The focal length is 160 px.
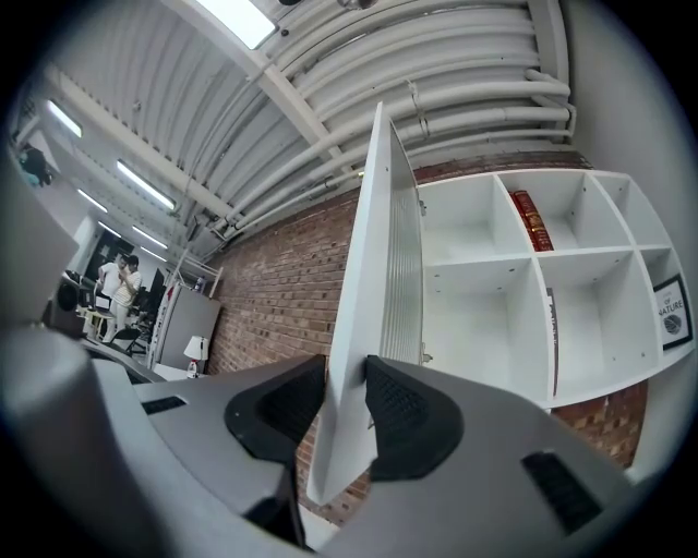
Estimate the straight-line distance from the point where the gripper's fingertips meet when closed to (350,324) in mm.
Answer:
22

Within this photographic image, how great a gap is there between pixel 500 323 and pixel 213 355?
242.8 centimetres

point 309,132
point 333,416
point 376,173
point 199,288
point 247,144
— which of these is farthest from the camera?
point 199,288

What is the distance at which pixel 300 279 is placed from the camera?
3.717ft

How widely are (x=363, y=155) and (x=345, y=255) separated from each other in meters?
0.704

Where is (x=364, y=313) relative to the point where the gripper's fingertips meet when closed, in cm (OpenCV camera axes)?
(1.8, -2.6, 1.4)

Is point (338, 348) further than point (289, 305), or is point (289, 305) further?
point (289, 305)

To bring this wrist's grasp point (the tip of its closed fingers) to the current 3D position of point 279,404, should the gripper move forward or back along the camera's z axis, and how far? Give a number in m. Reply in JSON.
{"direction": "back", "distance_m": 0.046}

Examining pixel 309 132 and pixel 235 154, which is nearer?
pixel 309 132

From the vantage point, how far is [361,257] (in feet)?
0.409

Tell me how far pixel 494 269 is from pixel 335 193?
4.443ft

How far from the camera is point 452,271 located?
14.87 inches

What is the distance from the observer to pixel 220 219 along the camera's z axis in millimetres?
2215

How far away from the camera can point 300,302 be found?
1037 mm

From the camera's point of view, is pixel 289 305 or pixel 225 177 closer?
pixel 289 305

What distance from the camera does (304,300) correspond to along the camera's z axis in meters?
1.025

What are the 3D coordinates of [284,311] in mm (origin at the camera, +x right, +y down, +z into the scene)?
(-454, 241, 1087)

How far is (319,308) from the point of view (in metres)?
0.933

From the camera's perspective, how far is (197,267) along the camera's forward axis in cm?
199.0

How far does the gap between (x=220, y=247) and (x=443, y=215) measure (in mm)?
3606

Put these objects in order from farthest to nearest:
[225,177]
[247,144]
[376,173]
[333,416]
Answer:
[225,177] > [247,144] > [376,173] > [333,416]

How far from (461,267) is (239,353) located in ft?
5.349

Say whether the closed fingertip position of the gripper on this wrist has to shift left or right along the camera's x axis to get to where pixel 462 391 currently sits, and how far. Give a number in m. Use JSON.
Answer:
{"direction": "right", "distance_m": 0.054}

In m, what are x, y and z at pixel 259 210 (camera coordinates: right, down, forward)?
(-1.010, -0.736, 1.635)

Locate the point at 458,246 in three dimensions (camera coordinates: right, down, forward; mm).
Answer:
(440, -120, 587)

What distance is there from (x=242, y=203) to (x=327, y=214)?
1.065 meters

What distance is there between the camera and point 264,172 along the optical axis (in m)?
1.605
